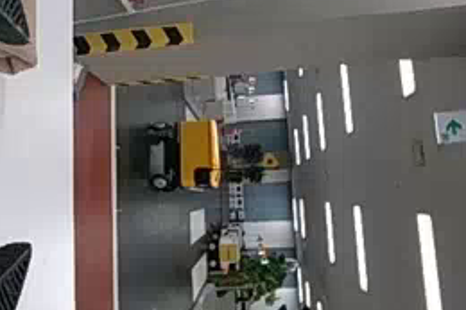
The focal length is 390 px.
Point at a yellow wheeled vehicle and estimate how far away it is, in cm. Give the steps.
Pixel: (185, 156)
Edges: (181, 122), (186, 186)
Apparent span = √((186 - 181)² + (186 - 122)²) = 64 px
Real span ≈ 71.7 cm
Distance from the camera = focal length × real span / apparent span = 390 × 71.7 / 64 = 436.9 cm
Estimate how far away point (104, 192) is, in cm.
302.9
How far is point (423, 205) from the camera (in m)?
3.782
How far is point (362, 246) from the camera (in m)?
5.927
